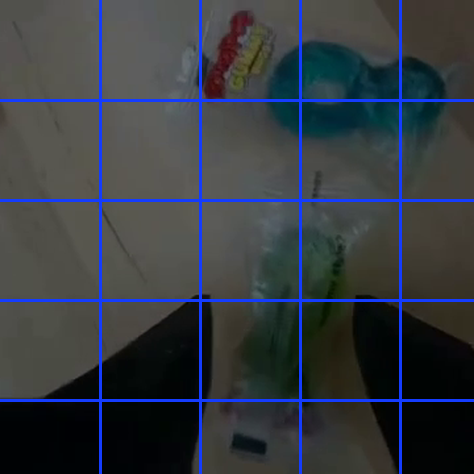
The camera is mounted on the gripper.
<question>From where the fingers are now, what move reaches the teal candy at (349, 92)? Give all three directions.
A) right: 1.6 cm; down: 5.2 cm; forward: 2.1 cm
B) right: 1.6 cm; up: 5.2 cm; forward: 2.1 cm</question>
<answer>B</answer>
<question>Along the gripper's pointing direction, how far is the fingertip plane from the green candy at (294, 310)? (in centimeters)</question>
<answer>0.6 cm</answer>
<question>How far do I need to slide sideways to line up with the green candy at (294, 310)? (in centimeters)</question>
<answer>right: 0.2 cm</answer>
